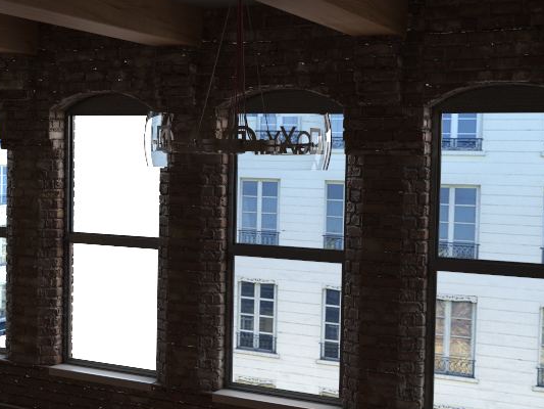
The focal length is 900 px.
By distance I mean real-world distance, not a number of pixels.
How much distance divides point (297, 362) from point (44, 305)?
213 centimetres

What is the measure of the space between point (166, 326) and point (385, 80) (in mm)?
2410

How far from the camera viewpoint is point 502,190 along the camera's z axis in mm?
5718

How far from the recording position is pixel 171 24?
233 inches

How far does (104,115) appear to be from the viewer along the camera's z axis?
6.95 metres

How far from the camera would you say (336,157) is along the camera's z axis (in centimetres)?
617

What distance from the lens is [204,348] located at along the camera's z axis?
6.48 meters

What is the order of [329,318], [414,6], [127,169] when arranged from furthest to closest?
[127,169] > [329,318] > [414,6]

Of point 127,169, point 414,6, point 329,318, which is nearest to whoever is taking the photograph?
point 414,6

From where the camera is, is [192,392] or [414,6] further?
[192,392]

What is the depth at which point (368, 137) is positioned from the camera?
5.82 metres

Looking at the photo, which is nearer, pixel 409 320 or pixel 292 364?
pixel 409 320

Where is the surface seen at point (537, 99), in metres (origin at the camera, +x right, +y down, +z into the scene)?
(1.60, -0.63, 5.57)

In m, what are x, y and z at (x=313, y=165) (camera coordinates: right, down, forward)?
(0.17, -0.16, 3.68)

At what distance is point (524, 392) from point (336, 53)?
242 centimetres

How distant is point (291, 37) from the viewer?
6018 millimetres

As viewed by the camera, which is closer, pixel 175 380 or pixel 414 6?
pixel 414 6

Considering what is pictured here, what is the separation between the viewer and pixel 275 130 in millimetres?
3527

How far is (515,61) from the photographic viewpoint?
542 cm

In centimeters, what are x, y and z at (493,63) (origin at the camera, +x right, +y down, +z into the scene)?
(132, -84, 547)

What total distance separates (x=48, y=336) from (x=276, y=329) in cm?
194

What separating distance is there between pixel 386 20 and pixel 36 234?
3.33 metres

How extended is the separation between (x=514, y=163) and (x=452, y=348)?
1.24 m
